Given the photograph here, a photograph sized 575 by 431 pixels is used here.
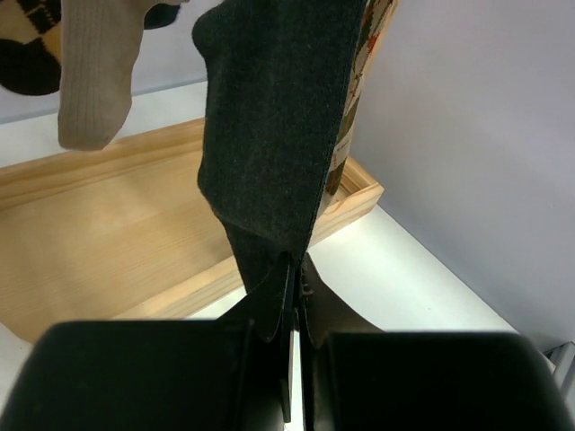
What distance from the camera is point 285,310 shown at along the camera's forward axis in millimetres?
87

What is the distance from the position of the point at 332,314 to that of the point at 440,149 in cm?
47.3

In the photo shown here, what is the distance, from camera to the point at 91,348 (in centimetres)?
3.3

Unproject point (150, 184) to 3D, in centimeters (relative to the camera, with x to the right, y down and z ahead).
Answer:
(-18.9, -4.2, 46.8)

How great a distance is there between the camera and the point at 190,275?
399 mm

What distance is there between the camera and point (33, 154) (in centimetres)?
45.8

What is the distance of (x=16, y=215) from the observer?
1.287 ft

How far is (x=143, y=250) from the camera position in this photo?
1.325 ft

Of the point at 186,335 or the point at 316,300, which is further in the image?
the point at 316,300

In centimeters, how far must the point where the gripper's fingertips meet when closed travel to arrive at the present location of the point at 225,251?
29.4

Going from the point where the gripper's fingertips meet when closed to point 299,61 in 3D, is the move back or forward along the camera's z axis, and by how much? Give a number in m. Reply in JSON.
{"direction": "back", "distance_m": 0.035}

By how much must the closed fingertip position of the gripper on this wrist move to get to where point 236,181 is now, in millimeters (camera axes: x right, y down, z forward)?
(-24, -33, -2)

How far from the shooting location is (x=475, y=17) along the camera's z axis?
40.2 centimetres

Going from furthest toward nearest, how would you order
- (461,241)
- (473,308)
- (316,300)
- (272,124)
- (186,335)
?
(461,241) → (473,308) → (272,124) → (316,300) → (186,335)

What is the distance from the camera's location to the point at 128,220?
0.42 m

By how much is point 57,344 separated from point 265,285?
0.243 ft

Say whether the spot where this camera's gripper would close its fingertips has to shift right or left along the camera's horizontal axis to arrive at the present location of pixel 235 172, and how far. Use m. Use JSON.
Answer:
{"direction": "left", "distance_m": 0.024}

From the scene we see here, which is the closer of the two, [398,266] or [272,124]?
[272,124]

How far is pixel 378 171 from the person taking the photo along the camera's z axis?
1.931ft

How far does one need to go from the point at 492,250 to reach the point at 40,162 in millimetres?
590

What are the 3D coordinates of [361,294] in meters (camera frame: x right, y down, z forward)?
(0.088, 0.099, 0.443)

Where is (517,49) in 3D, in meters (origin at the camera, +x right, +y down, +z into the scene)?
(0.250, -0.185, 0.386)

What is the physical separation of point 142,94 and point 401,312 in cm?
53.1

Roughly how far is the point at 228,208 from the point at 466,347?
12.9cm

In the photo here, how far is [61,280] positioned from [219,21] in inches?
13.39

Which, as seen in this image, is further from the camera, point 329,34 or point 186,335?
point 329,34

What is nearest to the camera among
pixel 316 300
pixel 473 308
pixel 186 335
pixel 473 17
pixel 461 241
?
pixel 186 335
